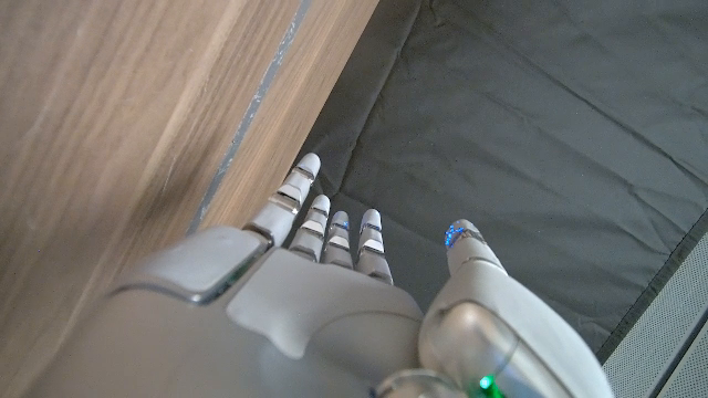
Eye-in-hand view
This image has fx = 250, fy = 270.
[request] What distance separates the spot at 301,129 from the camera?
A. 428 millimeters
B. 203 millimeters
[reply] A
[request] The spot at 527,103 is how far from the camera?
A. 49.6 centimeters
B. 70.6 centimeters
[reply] A
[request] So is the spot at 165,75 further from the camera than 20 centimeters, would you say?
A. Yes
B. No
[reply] B
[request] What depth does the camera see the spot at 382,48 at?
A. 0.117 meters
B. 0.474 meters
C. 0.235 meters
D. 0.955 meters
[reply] B
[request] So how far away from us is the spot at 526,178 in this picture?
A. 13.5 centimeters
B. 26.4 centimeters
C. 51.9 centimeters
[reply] C
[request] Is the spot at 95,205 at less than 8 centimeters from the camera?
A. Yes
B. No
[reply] B
